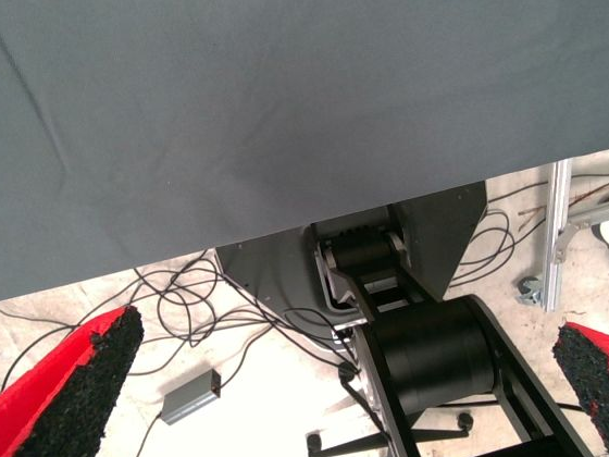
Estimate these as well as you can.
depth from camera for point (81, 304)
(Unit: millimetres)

Around 1264 millimeters

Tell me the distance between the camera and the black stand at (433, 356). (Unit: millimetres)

Around 506 millimeters

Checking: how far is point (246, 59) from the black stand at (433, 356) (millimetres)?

Around 422 millimeters

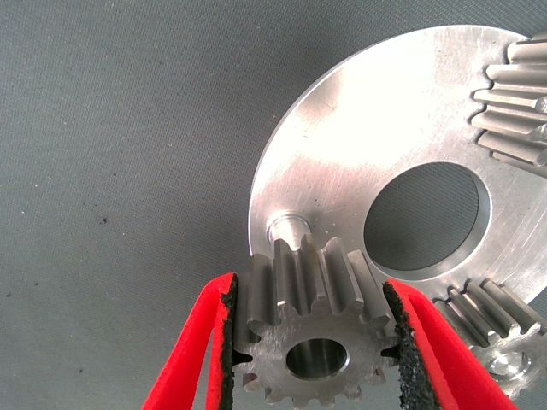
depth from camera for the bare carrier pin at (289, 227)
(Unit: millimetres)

Around 120 millimeters

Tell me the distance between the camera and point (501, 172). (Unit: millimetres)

Around 125 millimeters

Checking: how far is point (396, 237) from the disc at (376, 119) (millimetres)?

Around 51 millimeters

